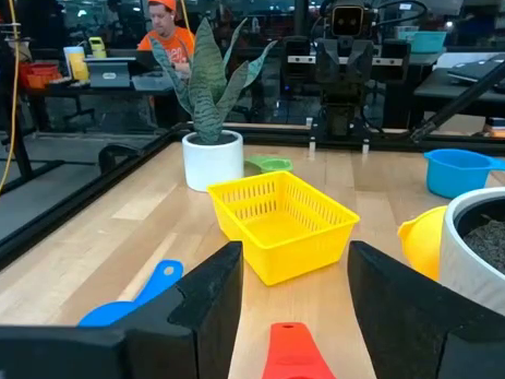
> the basket at 291,225 less than 10 inches from the end effector fingertips
Write 1 for yes and 0 for no.
0
